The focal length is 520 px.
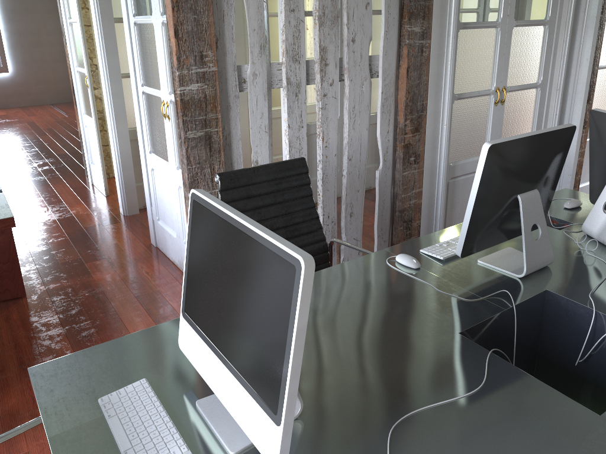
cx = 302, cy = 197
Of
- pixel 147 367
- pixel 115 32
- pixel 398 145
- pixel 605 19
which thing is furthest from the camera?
pixel 115 32

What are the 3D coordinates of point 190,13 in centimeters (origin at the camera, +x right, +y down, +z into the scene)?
(-45, -73, 209)

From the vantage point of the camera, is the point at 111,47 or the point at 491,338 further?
the point at 111,47

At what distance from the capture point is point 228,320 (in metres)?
1.09

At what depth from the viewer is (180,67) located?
2120 millimetres

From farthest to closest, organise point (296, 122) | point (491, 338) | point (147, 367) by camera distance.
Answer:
point (296, 122)
point (491, 338)
point (147, 367)

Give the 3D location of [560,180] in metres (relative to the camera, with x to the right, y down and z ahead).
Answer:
(1.92, -0.13, 3.91)

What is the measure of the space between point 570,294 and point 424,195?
4.99ft

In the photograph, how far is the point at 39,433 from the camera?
7.05 ft

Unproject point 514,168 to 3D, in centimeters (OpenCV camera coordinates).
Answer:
(68, -10, 169)

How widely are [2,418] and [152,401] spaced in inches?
57.0

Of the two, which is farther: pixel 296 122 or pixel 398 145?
pixel 398 145

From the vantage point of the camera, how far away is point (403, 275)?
5.98 ft

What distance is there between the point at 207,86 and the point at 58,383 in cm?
131

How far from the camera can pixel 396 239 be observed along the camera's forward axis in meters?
3.16

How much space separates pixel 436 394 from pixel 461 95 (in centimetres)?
232

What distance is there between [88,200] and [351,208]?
3.04 m

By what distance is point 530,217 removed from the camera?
1780 mm

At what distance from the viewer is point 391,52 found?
9.13 ft

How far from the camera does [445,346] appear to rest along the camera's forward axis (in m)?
1.43

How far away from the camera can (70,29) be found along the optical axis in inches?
191

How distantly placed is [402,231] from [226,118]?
53.0 inches

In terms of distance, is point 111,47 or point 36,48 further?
point 36,48
